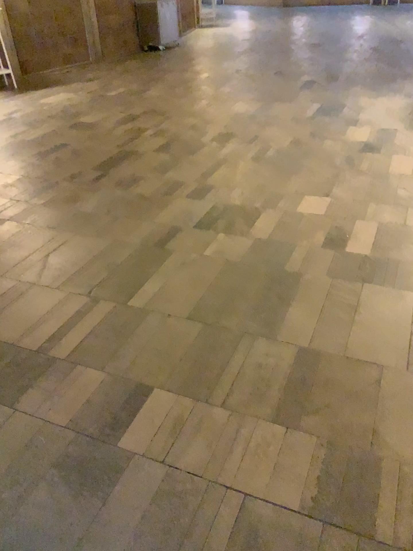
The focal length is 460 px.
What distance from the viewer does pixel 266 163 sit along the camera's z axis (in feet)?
13.3

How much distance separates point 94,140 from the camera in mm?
4914

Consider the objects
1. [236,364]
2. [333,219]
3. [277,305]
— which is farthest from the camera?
[333,219]

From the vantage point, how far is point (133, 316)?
92.0 inches

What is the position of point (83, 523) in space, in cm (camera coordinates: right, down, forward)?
(-38, 80, 144)

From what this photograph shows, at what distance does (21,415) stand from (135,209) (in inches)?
75.5

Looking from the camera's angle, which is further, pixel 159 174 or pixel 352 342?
pixel 159 174

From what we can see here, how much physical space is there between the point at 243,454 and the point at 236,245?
149 centimetres

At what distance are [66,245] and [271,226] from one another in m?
1.36

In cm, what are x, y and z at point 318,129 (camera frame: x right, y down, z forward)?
(116, -144, 471)

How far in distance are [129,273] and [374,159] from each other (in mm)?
2528

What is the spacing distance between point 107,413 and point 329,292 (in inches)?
50.1

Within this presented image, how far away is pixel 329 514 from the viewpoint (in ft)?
4.70

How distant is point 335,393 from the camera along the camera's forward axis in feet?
6.04

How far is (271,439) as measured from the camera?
1.68 m

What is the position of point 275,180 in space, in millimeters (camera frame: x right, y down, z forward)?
(569, -724, 3742)

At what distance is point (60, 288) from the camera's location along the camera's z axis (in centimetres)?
260

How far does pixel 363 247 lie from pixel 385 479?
61.0 inches

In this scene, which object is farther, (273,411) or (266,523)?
(273,411)

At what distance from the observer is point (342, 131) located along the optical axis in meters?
4.61

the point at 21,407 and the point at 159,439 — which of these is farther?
the point at 21,407

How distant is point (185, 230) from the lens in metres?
3.10

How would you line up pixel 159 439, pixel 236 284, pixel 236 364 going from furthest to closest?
pixel 236 284 → pixel 236 364 → pixel 159 439
